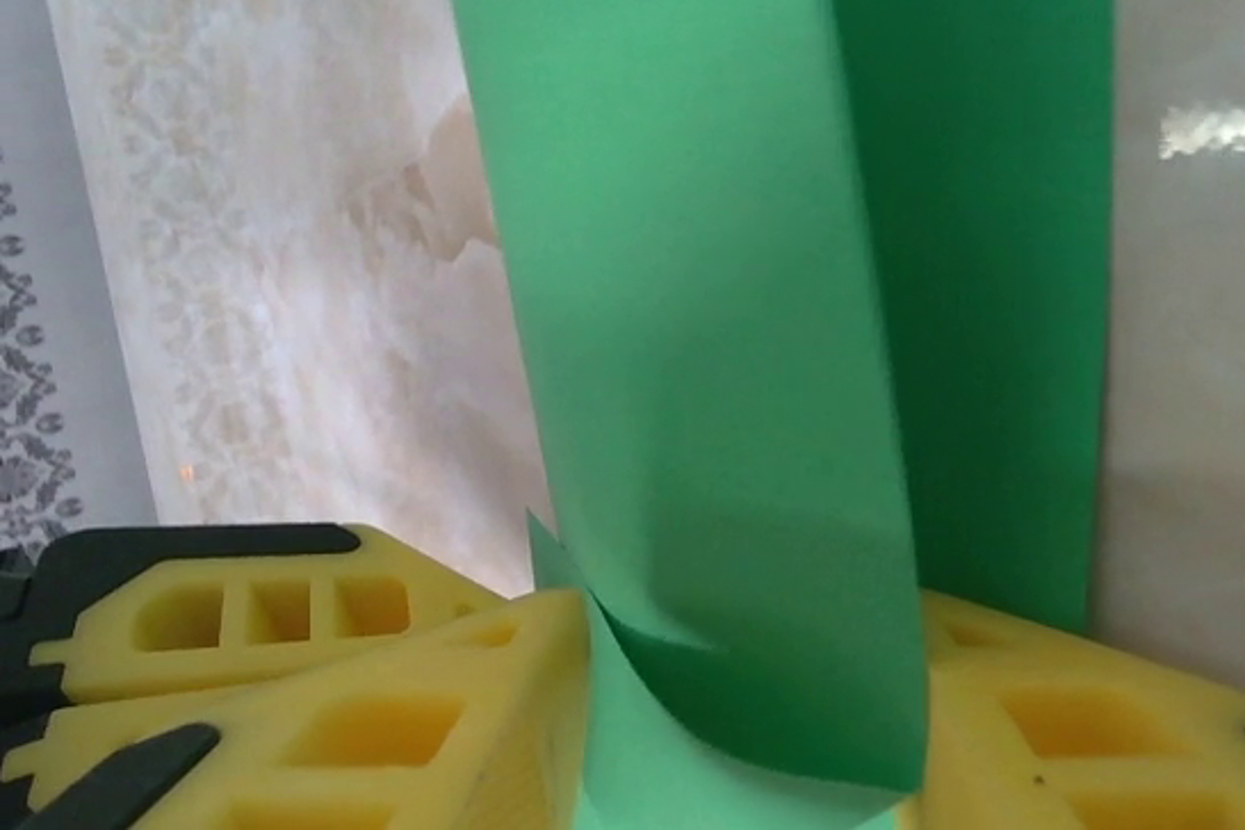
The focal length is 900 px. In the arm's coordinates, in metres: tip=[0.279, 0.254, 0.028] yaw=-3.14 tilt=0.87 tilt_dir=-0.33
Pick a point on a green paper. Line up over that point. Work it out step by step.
Green paper: at (792, 527)
Spot straight below the gripper: (736, 631)
Gap right in the image ≈ 0.011 m
Gap up in the image ≈ 0.016 m
Image right, in the arm's axes = (cos(yaw), sin(yaw)) = (cos(-3.14), sin(-3.14)) = (-1.000, -0.002)
Image up, in the arm's axes = (-sin(yaw), cos(yaw)) = (0.002, -1.000)
Move = gap right × image right + gap up × image up = 0.011 × (-1.000, -0.002) + 0.016 × (0.002, -1.000) = (-0.011, -0.016) m
Target = tip + move = (0.279, 0.254) + (-0.011, -0.016) = (0.268, 0.238) m
Length of the move = √((-0.011)² + (-0.016)²) = 0.019 m
Lined up to begin with (within 0.02 m)? 0.019 < 0.02, so yes
